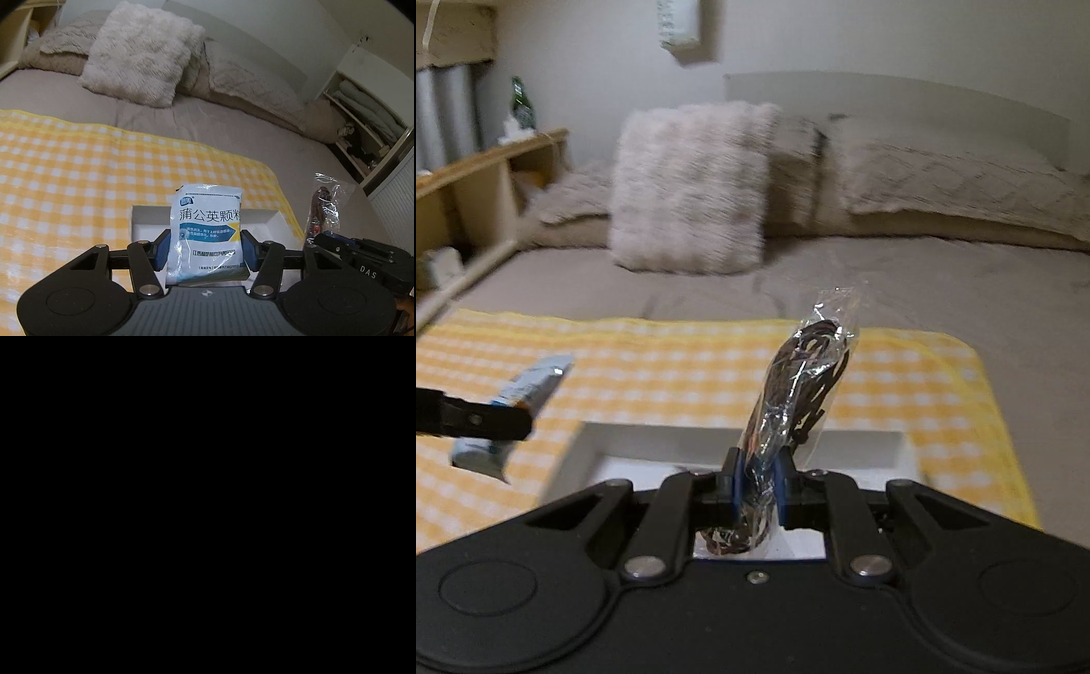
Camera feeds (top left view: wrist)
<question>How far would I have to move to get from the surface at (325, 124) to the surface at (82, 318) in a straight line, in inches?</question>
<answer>I get 60.1 in.</answer>
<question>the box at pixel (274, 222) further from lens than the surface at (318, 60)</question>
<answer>no</answer>
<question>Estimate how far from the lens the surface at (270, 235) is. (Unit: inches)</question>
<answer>It's about 16.7 in away.</answer>
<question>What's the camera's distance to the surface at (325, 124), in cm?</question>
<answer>Somewhere near 115.8 cm.</answer>
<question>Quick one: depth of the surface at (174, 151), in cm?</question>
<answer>That's 47.2 cm.</answer>
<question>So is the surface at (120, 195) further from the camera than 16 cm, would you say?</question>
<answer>yes</answer>
